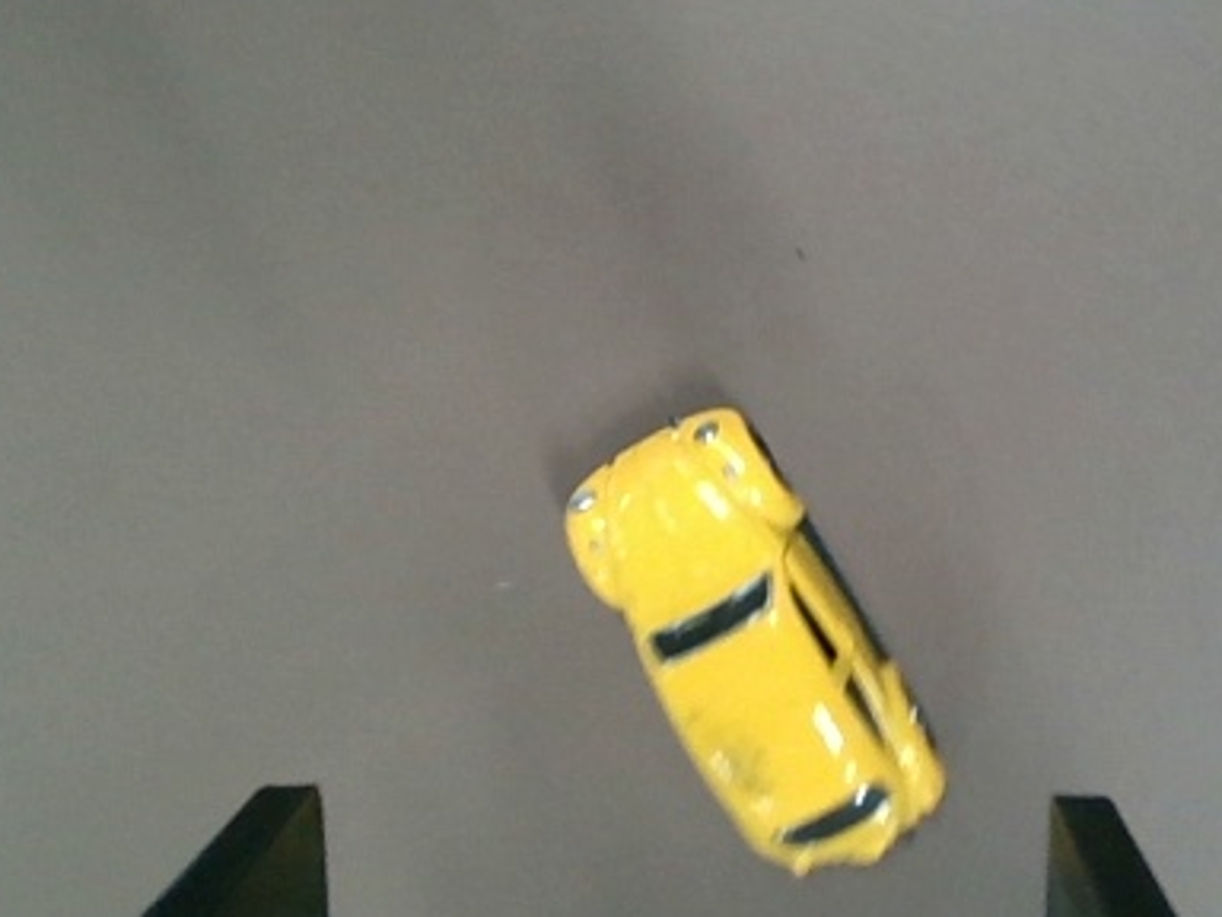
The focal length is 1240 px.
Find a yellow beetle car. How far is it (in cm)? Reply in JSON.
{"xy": [774, 676], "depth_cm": 24.5}
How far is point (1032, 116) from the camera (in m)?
0.258
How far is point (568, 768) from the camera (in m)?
0.286
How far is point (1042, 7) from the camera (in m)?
0.255
